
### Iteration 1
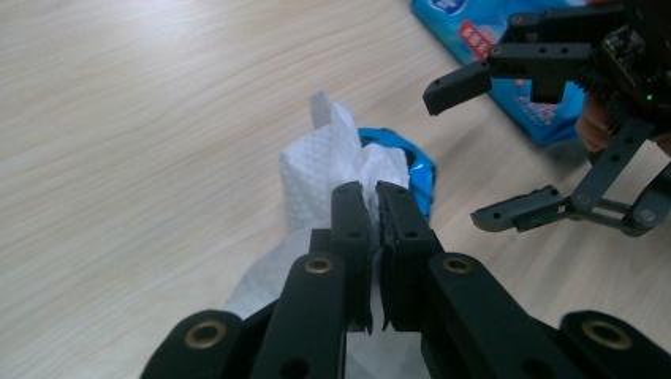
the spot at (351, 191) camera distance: 0.085 m
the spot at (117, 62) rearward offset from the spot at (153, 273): 0.055 m
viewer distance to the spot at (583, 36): 0.182 m

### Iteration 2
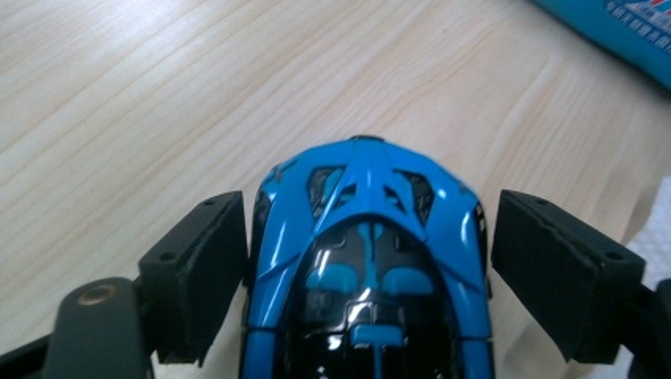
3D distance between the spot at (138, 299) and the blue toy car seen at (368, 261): 0.046 m
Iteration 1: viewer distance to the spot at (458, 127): 0.280 m

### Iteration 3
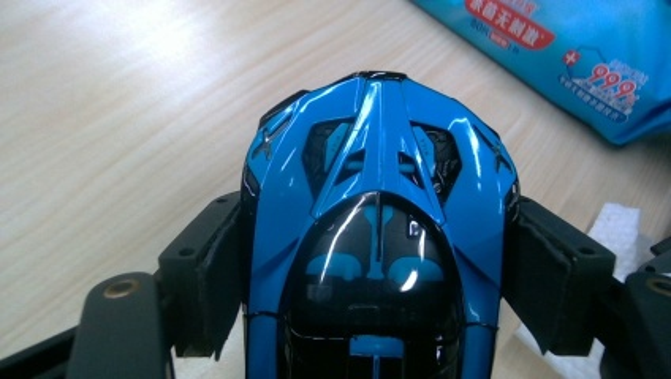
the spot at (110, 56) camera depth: 0.208 m
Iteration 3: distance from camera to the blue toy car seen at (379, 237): 0.073 m

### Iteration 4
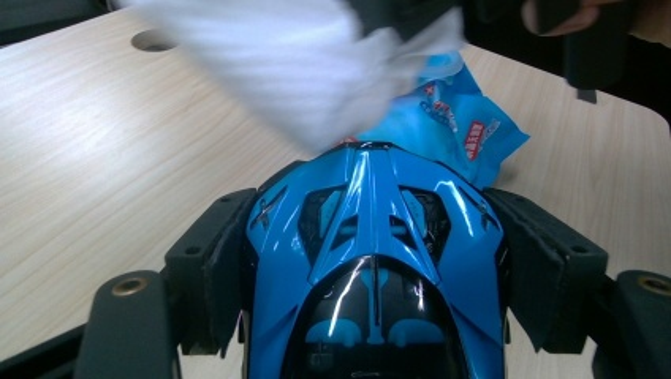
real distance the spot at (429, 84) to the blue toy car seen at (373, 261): 0.193 m
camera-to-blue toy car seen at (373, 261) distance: 0.071 m
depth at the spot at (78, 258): 0.203 m
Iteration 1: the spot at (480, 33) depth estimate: 0.287 m

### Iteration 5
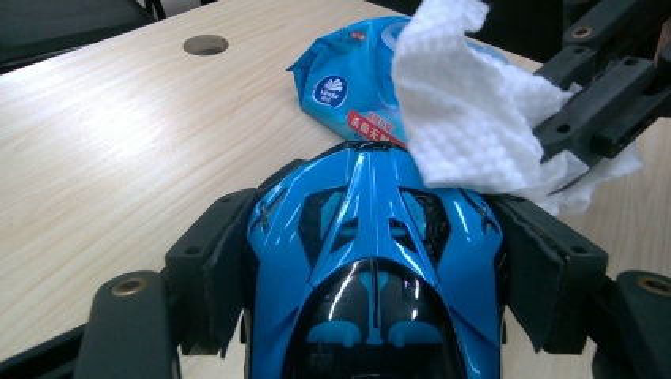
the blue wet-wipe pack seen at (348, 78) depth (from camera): 0.279 m
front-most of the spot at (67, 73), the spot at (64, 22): the spot at (67, 73)
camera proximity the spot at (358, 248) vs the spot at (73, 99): the spot at (358, 248)
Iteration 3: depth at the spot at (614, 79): 0.174 m
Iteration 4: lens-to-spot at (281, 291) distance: 0.073 m
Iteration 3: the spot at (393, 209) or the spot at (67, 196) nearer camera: the spot at (393, 209)
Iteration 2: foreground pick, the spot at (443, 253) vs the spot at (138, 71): the spot at (443, 253)
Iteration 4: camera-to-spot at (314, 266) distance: 0.073 m
